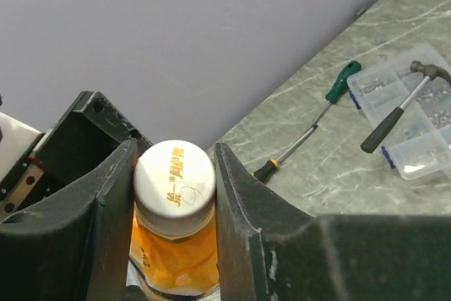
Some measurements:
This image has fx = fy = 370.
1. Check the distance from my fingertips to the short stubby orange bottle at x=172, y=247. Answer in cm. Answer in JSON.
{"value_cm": 3.7}
